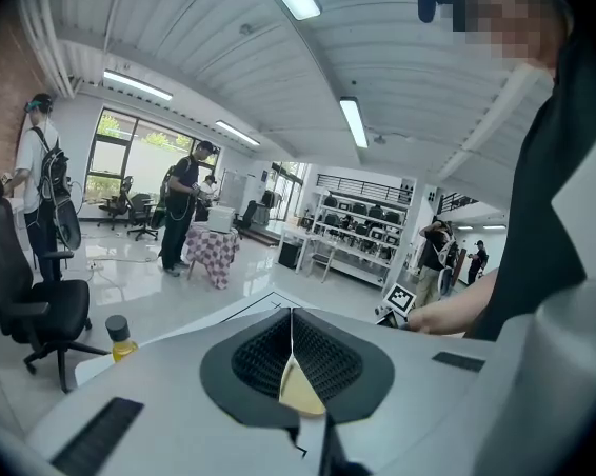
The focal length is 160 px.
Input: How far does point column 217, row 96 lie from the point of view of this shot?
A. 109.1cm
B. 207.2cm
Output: B
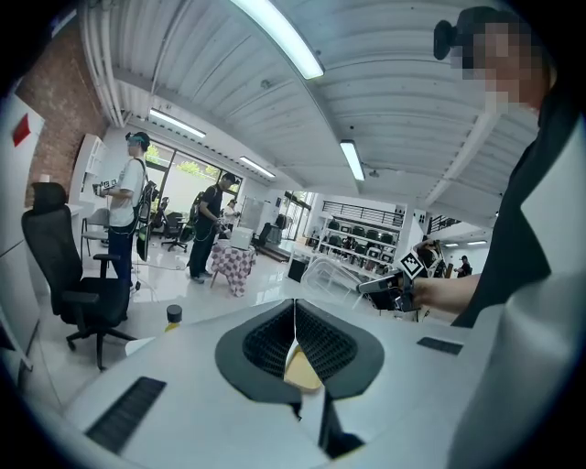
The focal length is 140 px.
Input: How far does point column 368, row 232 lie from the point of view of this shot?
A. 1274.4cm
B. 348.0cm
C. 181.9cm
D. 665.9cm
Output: B
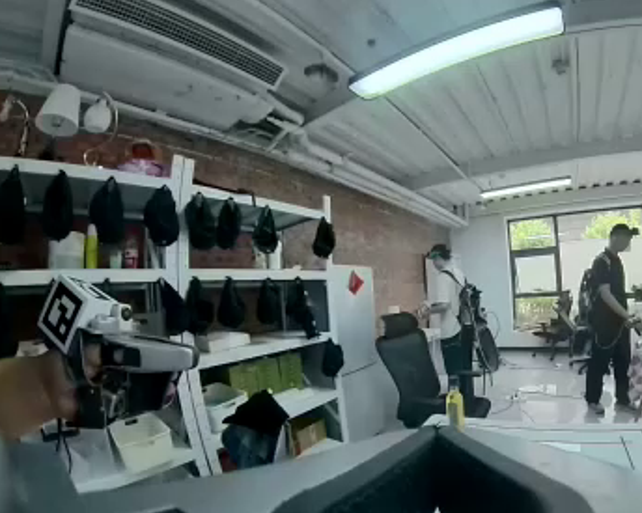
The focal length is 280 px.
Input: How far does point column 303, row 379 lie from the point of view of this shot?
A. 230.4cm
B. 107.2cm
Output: A
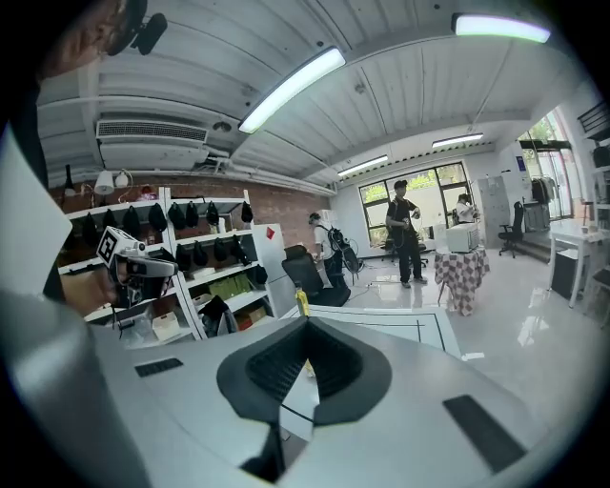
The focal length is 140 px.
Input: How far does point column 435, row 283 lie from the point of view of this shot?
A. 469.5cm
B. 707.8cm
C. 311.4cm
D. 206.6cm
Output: D
